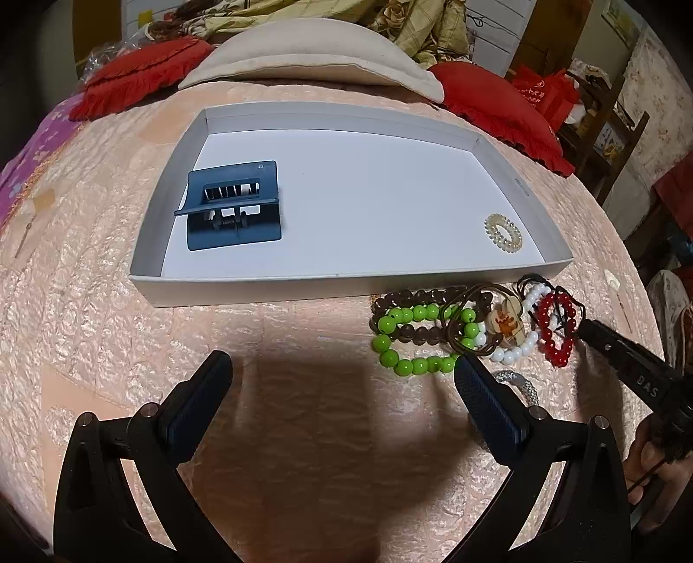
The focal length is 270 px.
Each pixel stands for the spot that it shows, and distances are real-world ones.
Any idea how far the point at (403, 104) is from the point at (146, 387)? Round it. Roughly 41 centimetres.
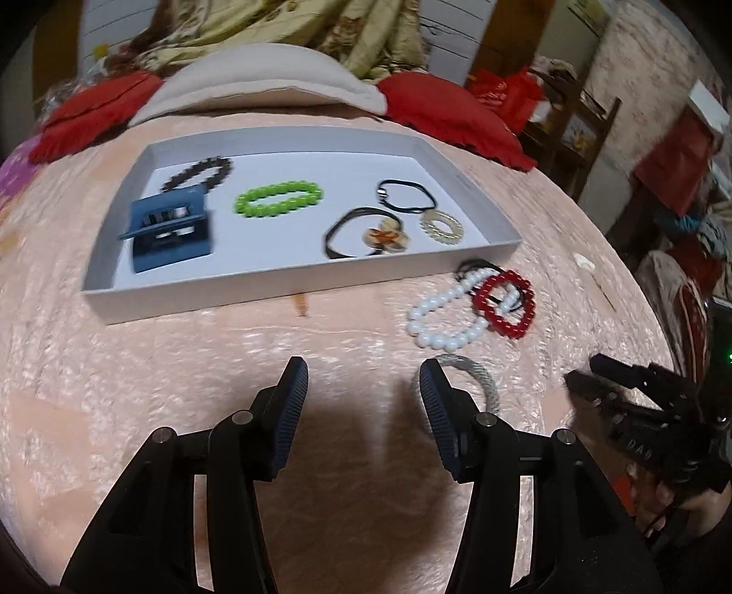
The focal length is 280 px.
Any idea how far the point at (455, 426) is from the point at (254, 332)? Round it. Roughly 10 centimetres.
